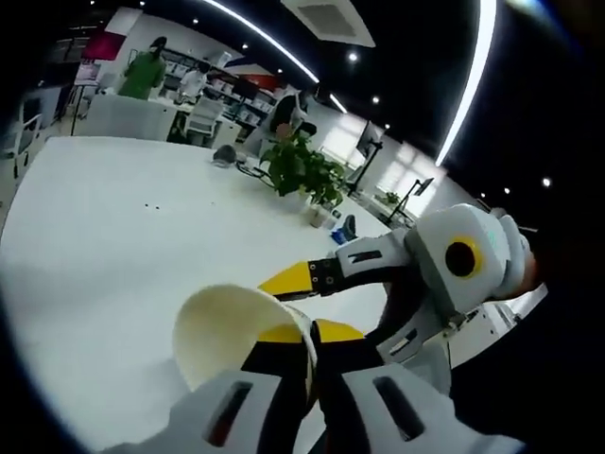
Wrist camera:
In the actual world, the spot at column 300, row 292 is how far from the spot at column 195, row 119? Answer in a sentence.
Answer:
A string stretched from the spot at column 300, row 292 to the spot at column 195, row 119 would measure 295.7 cm.
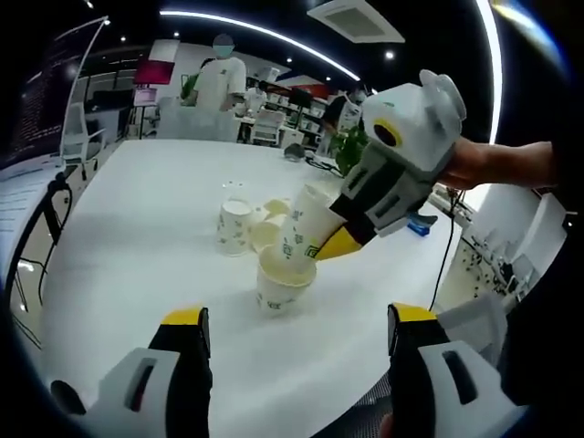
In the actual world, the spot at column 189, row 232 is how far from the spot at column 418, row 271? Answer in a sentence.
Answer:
A string stretched from the spot at column 189, row 232 to the spot at column 418, row 271 would measure 61.3 cm.
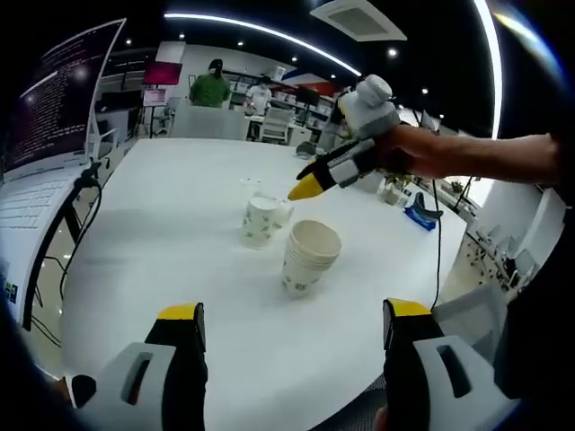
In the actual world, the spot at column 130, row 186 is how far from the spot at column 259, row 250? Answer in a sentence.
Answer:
A string stretched from the spot at column 130, row 186 to the spot at column 259, row 250 would measure 43.4 cm.
